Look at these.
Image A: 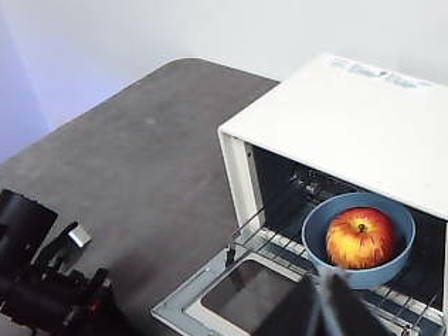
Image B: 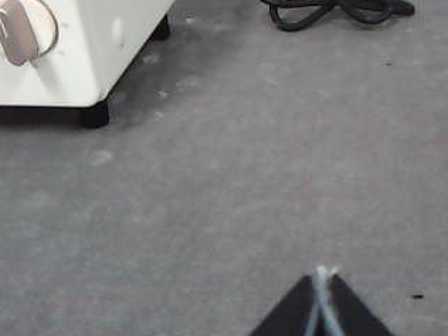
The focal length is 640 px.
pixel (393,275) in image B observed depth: 291 mm
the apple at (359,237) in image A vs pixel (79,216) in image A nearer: the apple at (359,237) in image A
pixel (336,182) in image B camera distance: 356 mm
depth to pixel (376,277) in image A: 622 mm
